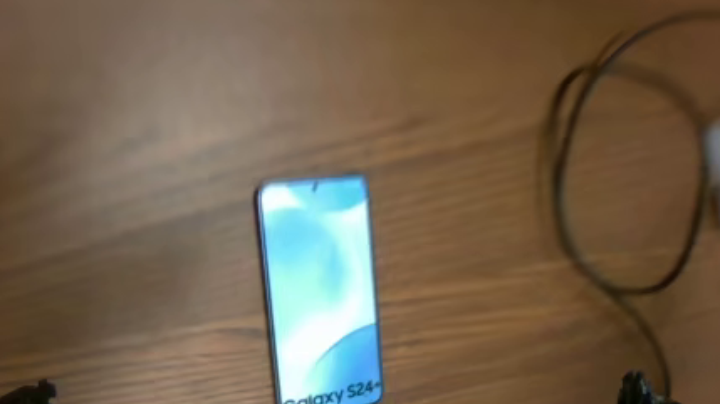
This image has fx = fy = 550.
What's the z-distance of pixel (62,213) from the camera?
around 29.2 cm
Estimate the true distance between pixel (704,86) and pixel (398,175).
around 32.9 cm
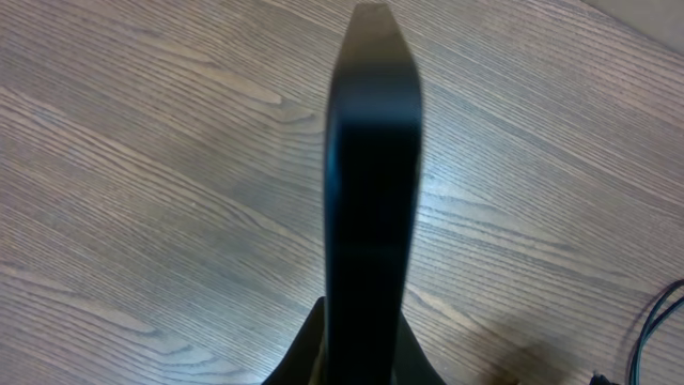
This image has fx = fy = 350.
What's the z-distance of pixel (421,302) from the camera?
around 38.5 cm
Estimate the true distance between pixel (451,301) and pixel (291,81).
around 29.9 cm
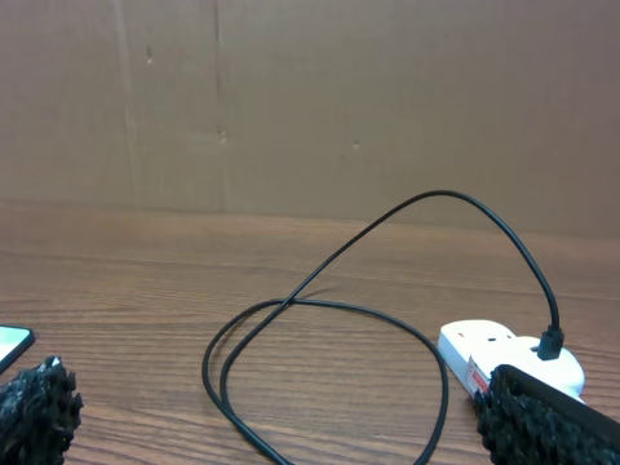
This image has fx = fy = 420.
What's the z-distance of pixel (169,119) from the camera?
around 59.5 cm
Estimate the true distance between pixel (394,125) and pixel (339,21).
around 15.2 cm
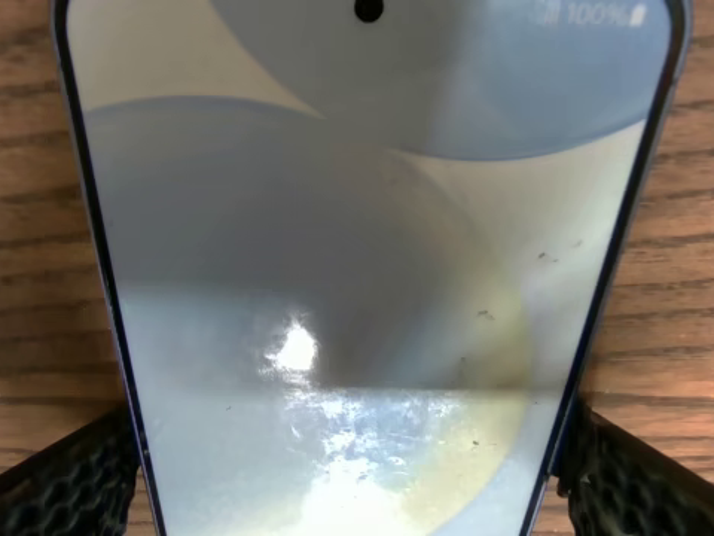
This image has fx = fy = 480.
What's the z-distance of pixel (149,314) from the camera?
around 7.3 cm
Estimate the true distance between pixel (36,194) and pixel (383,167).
around 5.3 cm
